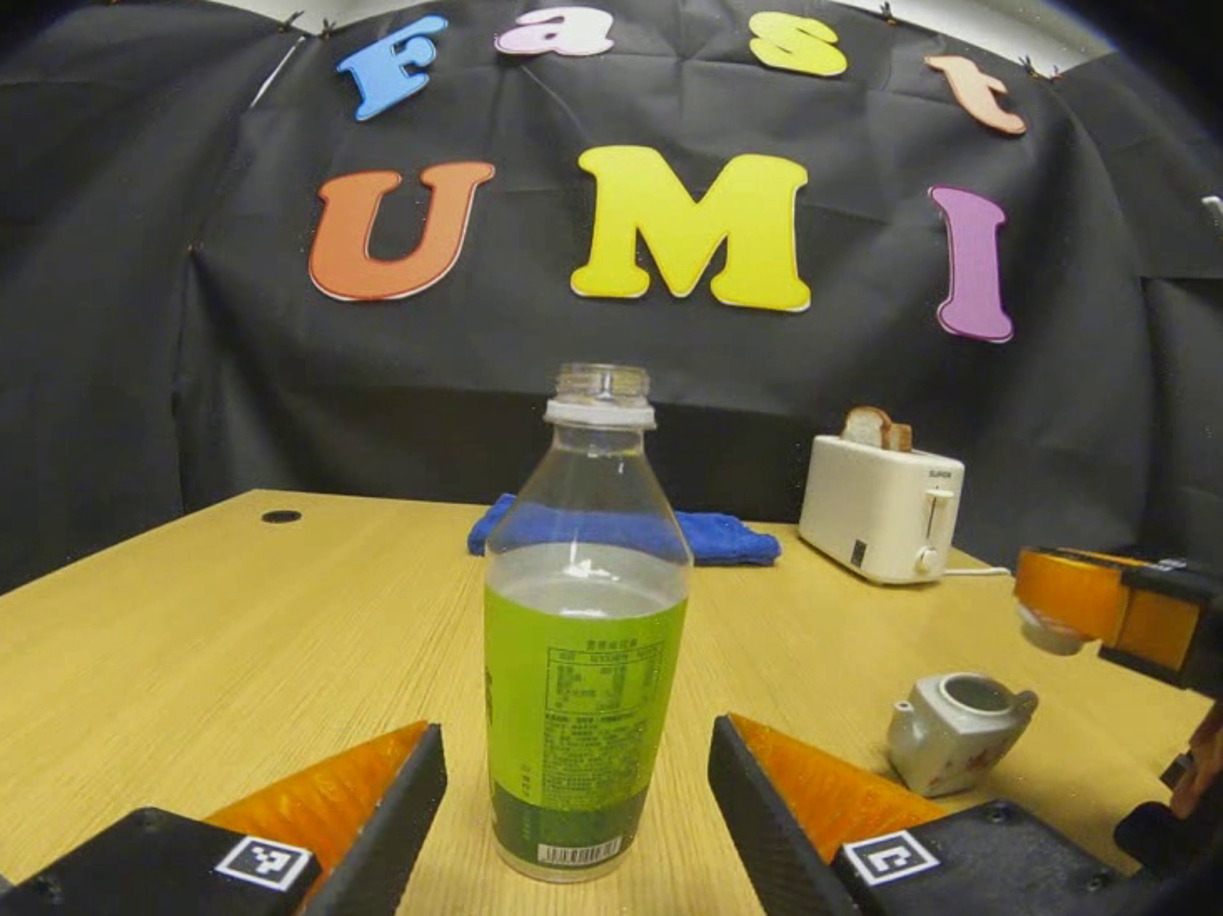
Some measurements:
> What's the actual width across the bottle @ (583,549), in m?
roughly 0.052 meters
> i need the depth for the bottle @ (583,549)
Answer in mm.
roughly 130 millimeters
